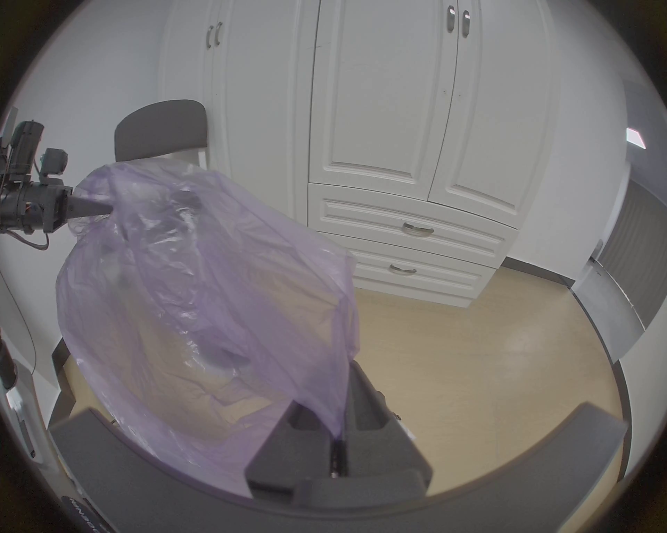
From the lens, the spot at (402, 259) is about 27 in away.
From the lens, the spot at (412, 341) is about 24 in away.
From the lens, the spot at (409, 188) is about 20 in away.
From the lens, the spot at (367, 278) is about 31 in away.
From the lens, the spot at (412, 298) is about 31 in away.
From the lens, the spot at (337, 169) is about 21 in away.
